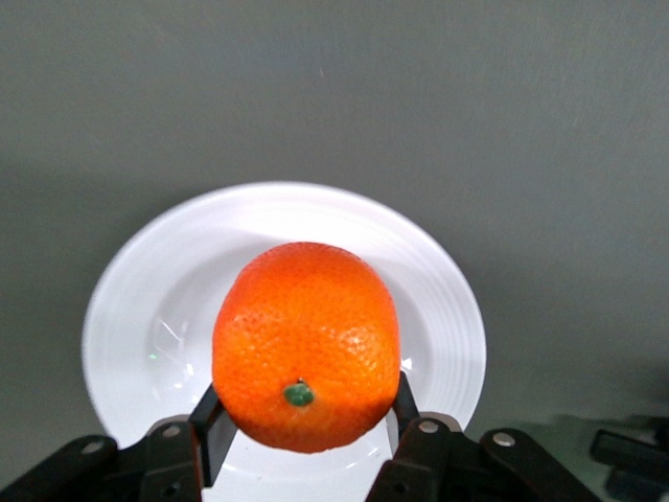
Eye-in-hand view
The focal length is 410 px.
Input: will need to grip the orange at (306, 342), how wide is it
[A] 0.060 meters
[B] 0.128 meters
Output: [A]
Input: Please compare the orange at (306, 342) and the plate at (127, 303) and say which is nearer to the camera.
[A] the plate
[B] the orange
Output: [B]
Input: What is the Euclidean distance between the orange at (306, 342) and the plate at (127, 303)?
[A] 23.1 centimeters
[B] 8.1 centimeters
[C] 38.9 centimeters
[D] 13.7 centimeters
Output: [D]
